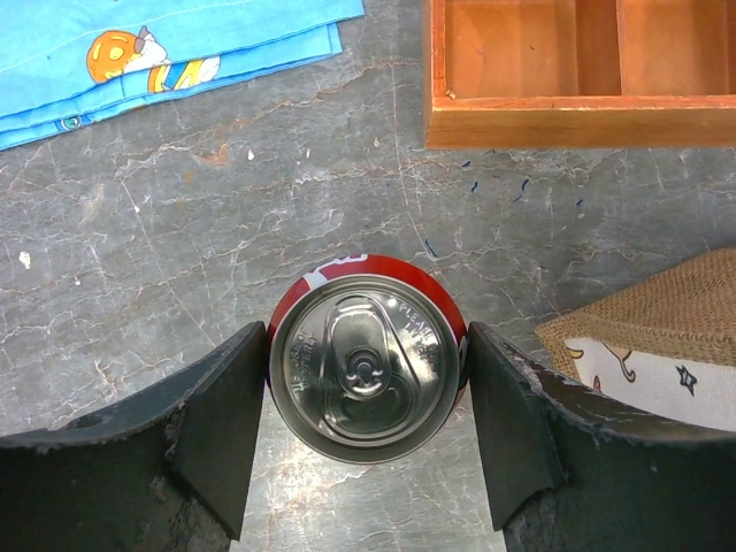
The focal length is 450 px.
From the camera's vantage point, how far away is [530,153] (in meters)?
0.251

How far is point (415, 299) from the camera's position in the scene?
4.98 inches

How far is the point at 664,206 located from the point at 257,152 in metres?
0.230

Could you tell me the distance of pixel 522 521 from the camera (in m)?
0.092

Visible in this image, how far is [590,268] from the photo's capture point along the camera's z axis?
0.244 m

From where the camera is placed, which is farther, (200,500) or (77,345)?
(77,345)

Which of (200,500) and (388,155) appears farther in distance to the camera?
(388,155)

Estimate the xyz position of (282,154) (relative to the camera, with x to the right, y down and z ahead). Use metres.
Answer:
(-0.053, -0.069, 0.256)

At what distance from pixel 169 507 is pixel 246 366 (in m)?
0.046

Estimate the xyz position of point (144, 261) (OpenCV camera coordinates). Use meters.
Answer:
(-0.131, -0.008, 0.254)

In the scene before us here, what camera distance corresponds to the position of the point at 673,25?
0.251 metres

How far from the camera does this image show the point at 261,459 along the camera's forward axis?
9.51 inches

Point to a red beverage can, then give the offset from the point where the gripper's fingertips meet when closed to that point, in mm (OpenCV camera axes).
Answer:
(366, 373), offset (0, 8, -23)

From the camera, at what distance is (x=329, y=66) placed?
0.260 meters

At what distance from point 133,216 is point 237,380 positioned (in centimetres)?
19.0

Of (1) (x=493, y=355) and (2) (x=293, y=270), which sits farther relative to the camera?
(2) (x=293, y=270)

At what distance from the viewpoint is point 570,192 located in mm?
248

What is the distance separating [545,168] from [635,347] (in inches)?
4.67
